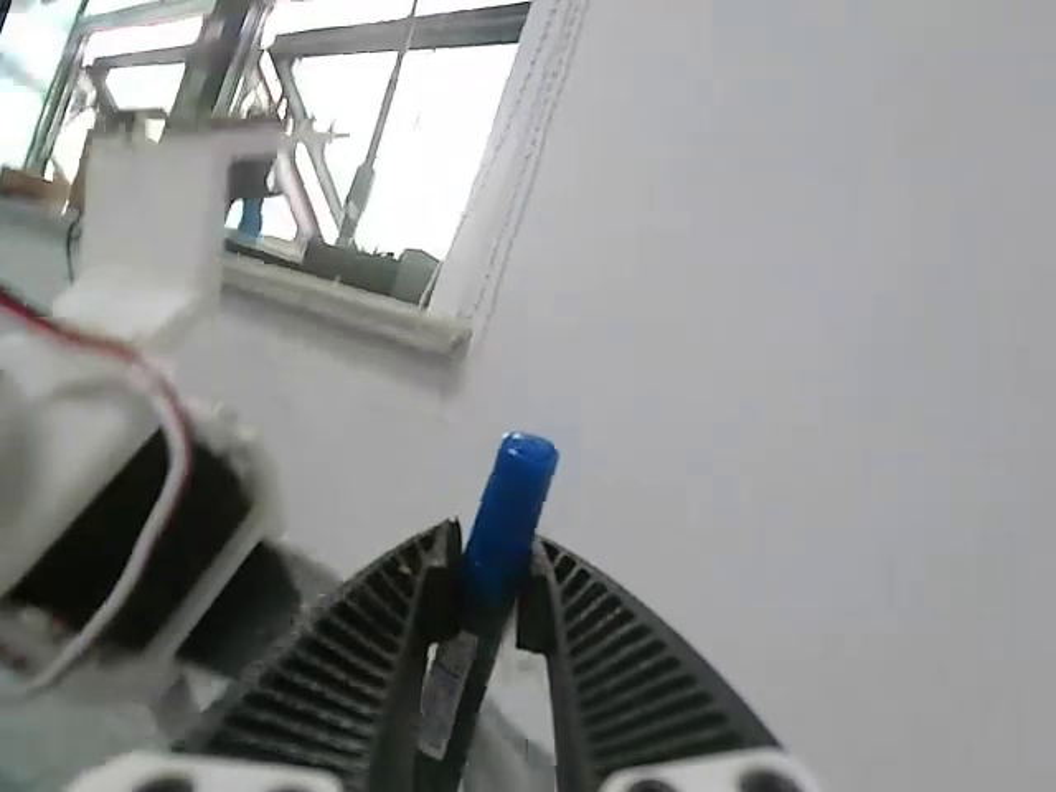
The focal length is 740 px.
Q: Guess the length of the blue cap at pixel (497, 560).
A. 1.1 in
B. 2.3 in
A: A
Q: Guess how far the blue cap at pixel (497, 560) is from the lens.
A. 11.5 in
B. 7.4 in
C. 4.7 in
A: C
